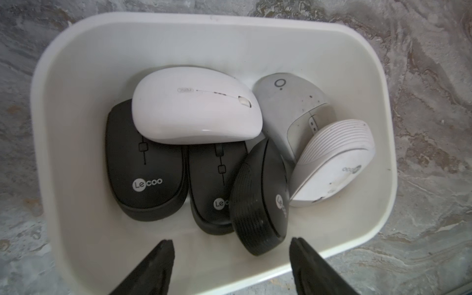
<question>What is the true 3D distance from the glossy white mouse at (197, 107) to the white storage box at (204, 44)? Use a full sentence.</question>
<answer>distance from the glossy white mouse at (197, 107) to the white storage box at (204, 44) is roughly 4.1 cm</answer>
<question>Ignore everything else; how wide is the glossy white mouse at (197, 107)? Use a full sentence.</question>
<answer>The width across the glossy white mouse at (197, 107) works out to 5.7 cm.</answer>
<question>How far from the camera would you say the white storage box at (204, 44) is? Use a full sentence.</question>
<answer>The distance from the camera to the white storage box at (204, 44) is 11.6 cm.</answer>
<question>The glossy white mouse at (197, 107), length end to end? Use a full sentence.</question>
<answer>The actual length of the glossy white mouse at (197, 107) is close to 10.3 cm.</answer>
